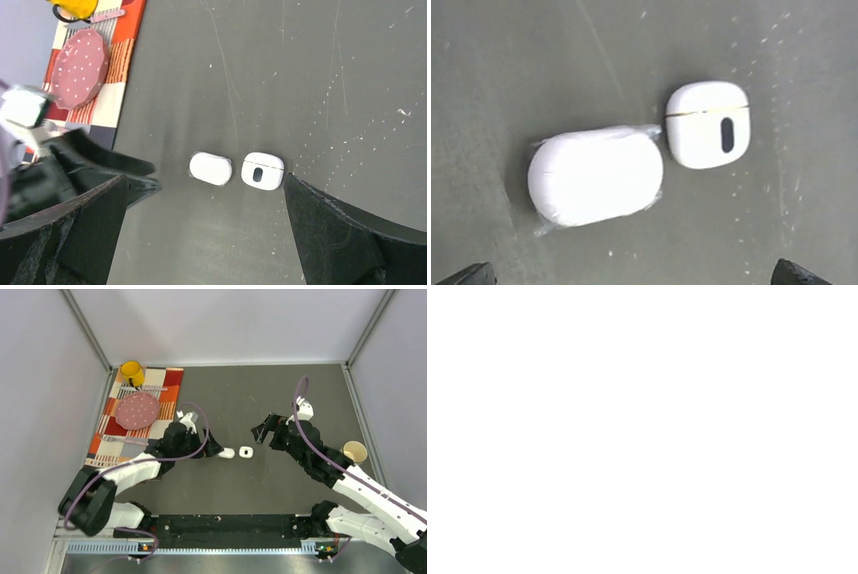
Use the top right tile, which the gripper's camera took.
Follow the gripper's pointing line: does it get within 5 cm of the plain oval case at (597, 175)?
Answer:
Yes.
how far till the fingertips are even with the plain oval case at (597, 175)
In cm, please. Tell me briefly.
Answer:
6.2 cm along the approach axis.
